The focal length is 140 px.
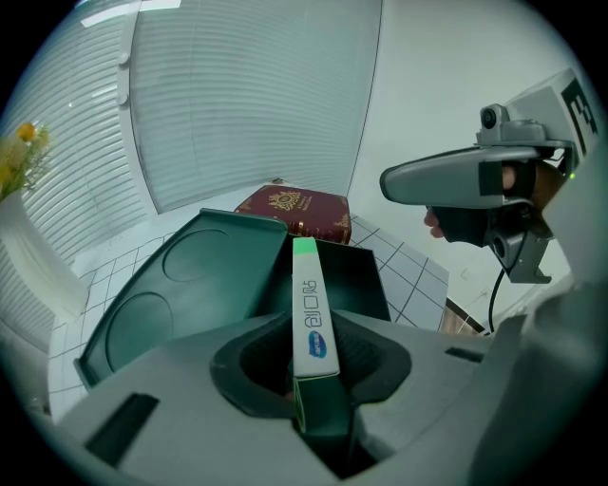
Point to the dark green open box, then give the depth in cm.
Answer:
[350,276], 20.9 cm

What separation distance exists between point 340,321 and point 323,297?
0.062 feet

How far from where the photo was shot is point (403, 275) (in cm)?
23.0

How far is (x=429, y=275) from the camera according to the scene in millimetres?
234

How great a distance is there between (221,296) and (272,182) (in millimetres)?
493

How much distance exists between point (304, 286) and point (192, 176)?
19.02 inches

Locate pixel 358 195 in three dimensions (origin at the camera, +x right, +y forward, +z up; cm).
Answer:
(40.0, 100.8, 35.5)

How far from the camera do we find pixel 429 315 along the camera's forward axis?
0.170m

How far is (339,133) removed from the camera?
664 millimetres

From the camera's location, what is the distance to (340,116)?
59.6 cm

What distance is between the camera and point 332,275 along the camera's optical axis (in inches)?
8.23

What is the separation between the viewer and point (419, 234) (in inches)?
32.10

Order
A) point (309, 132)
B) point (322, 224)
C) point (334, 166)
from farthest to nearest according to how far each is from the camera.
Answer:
1. point (334, 166)
2. point (309, 132)
3. point (322, 224)

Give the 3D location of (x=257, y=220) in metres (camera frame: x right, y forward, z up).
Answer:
(-0.061, 0.178, 0.028)

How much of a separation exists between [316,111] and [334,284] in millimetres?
707

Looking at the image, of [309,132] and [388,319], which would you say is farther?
[309,132]

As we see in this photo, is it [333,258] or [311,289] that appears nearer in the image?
[311,289]

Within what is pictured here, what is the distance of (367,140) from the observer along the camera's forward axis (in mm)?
778
